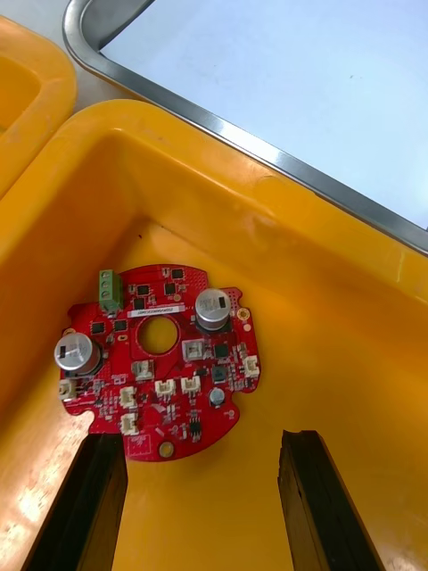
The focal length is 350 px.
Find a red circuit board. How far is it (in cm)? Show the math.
Pixel: (189, 423)
Edge pixels: (161, 265), (161, 460)
Size in the image = 460 − 265 = 195 px
Physical size ≈ 9.0 cm
Depth = focal length × physical size ÷ size in the image = 350 × 9.0 ÷ 195 = 16.2 cm
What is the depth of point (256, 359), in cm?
16.0
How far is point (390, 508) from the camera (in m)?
0.16
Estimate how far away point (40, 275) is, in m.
0.14
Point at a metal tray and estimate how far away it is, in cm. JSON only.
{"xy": [85, 28], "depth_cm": 19.1}
